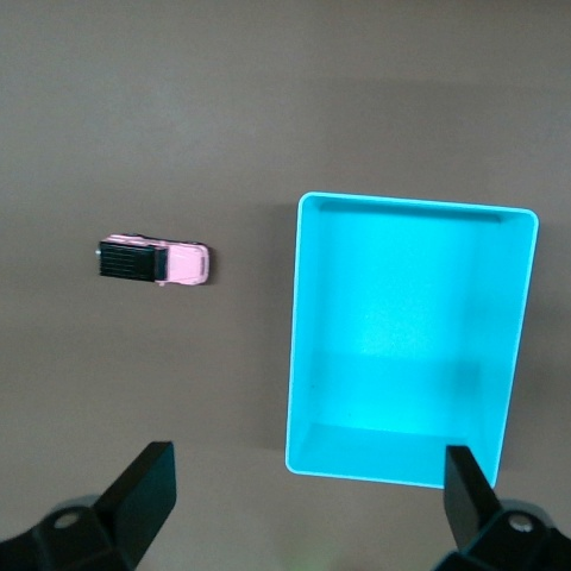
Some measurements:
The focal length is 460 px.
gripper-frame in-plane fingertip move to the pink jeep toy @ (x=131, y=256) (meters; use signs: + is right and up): [-0.222, 0.054]
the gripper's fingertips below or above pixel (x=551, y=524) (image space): above
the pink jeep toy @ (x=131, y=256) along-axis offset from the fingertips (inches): 14.0
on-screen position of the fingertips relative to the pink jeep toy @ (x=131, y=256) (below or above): below
